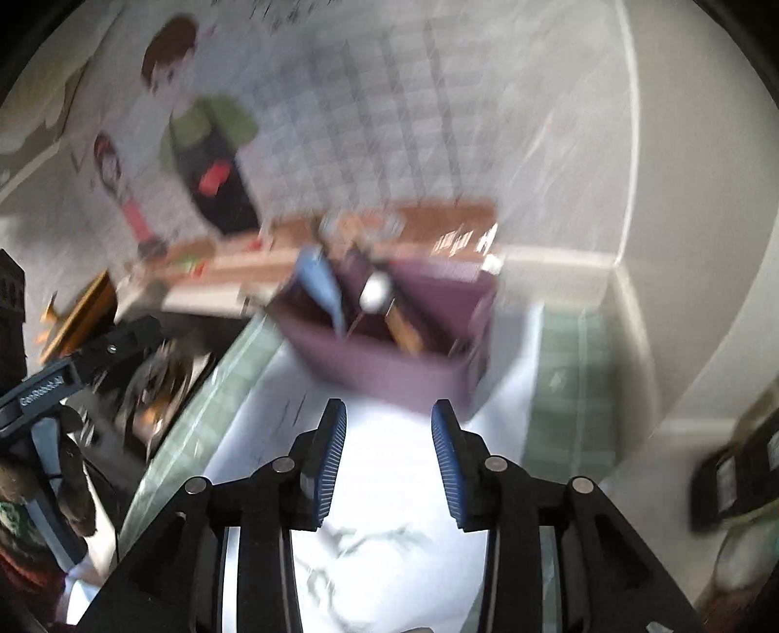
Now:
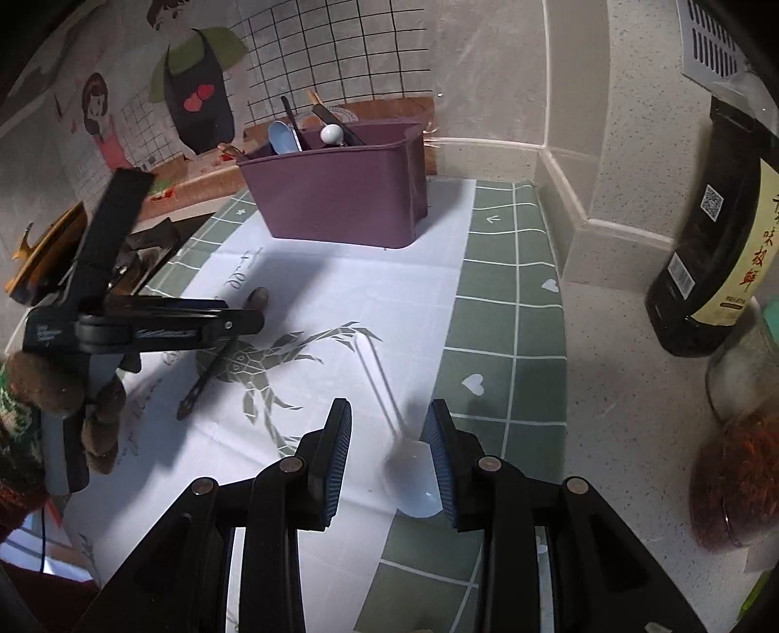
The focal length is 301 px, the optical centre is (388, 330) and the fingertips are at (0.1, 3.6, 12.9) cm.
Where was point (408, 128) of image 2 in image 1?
[475, 309]
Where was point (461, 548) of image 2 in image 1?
out of view
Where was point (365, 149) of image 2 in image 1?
[423, 366]
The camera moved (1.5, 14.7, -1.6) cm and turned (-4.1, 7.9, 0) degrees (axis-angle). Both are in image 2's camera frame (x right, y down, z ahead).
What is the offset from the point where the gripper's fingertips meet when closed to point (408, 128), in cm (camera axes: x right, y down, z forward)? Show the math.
Same point in image 1: (475, 309)
Lens distortion: too large to triangulate
Estimated depth ≈ 21.8 cm
Right of the camera ≈ 1.8 cm
Down from the camera ≈ -17.6 cm
From the fingertips = (right, down, depth) − fingertips = (1.8, -17.6, 21.8) − (0.1, 3.6, 12.9) = (1.7, -21.2, 8.9) cm
Would closing now pinch that exact spot? no
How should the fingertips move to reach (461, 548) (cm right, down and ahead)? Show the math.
Same point in image 1: out of view, so can't triangulate
Estimated depth ≈ 11.8 cm
Right of the camera ≈ 3.6 cm
Down from the camera ≈ 10.9 cm
From the fingertips = (right, down, depth) − fingertips = (3.6, 10.9, 11.8) − (0.1, 3.6, 12.9) = (3.5, 7.3, -1.1) cm
Would closing now pinch that exact spot? no
